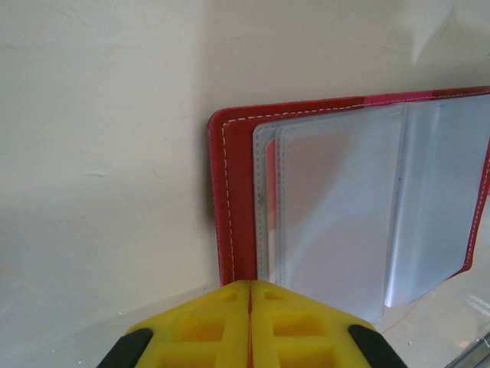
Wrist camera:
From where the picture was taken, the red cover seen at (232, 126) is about 8 cm away.
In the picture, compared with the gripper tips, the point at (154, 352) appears lower.
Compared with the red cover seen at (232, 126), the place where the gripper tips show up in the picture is lower.
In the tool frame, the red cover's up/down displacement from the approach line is 5 cm up.
